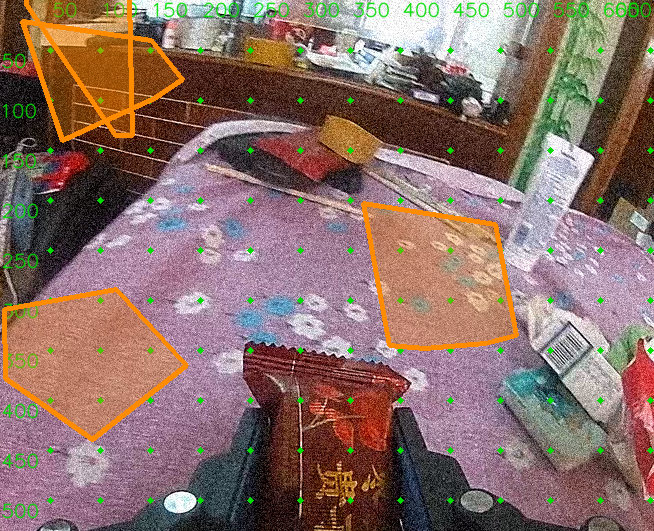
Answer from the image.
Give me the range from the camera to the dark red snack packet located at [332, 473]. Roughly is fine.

Estimated at 9 cm.

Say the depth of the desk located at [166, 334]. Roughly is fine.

Its depth is about 25 cm.

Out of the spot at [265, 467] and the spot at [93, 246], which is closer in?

The spot at [265, 467], by the look of it.

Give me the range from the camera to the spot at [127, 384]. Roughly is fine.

Roughly 21 cm from the viewpoint.

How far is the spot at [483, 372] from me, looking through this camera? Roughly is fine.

The spot at [483, 372] sits about 29 cm away.

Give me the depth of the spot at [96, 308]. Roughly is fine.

The depth is 25 cm.

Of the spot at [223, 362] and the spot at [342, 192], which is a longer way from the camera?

I think the spot at [342, 192].

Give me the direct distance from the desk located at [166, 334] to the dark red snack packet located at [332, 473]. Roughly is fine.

It comes to 20 cm.

